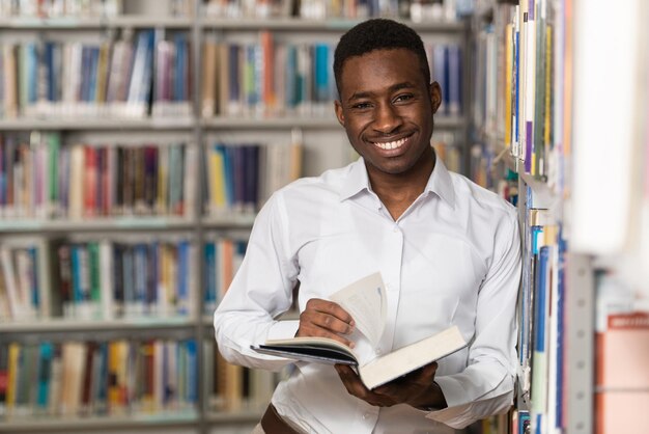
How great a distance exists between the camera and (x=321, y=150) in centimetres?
388

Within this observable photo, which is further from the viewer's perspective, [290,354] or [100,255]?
[100,255]

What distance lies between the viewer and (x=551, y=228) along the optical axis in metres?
1.29

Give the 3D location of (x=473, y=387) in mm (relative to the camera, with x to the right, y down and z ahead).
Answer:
(264, 302, 1683)

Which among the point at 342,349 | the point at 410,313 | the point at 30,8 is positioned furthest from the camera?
the point at 30,8

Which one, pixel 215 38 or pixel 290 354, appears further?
pixel 215 38

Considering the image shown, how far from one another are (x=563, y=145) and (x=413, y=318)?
0.76 m

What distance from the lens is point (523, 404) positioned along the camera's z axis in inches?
67.1

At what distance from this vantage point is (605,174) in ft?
2.80

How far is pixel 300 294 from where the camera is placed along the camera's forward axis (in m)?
1.88

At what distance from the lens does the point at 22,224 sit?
3492mm

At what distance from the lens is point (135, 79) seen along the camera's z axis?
3543 mm

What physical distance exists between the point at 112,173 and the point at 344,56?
1940 mm

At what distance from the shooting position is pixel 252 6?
356 centimetres

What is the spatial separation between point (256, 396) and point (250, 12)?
1457 mm

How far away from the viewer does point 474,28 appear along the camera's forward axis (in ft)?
11.1

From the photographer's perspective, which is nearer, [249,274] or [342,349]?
[342,349]

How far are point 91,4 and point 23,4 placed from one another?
0.24 meters

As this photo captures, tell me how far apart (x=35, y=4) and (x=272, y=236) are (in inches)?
79.2

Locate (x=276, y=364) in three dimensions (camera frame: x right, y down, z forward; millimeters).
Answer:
(-92, 281, 1809)

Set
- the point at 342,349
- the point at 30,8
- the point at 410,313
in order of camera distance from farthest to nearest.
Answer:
the point at 30,8, the point at 410,313, the point at 342,349

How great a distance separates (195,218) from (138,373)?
2.07 feet

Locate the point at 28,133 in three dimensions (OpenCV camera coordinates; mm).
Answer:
(-1171, -330, 3758)
